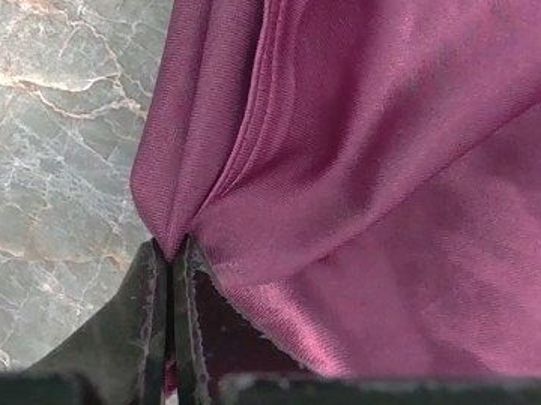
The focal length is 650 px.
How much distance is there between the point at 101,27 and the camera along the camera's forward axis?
0.610ft

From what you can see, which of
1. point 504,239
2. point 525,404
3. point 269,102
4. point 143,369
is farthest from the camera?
point 504,239

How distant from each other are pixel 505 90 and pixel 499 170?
0.076 feet

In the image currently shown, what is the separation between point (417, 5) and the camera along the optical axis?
0.181 m

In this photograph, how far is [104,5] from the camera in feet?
0.605

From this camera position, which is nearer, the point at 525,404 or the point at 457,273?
the point at 525,404

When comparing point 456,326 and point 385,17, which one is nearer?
point 385,17

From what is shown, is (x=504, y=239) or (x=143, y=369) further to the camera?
(x=504, y=239)

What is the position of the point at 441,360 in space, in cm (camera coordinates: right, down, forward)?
(5.0, 4.7, 20.3)

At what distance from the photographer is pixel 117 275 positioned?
0.667 feet

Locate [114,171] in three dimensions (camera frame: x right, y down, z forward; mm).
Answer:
(-48, -9, 196)

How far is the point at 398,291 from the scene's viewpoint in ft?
0.653

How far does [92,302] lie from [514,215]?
0.425 ft

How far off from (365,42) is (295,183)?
4.3cm

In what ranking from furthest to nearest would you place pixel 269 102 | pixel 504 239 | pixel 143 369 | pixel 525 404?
pixel 504 239, pixel 269 102, pixel 143 369, pixel 525 404

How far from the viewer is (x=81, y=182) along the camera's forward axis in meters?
0.196

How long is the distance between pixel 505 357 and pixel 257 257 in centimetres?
8.1

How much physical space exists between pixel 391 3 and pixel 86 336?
0.132m

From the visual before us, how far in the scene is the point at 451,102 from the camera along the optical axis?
18.3 cm

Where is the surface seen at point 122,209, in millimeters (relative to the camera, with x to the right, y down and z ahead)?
(-46, 2, 199)

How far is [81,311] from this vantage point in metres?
0.206

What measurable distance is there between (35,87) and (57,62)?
0.011m

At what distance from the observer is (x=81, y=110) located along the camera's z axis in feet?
0.626
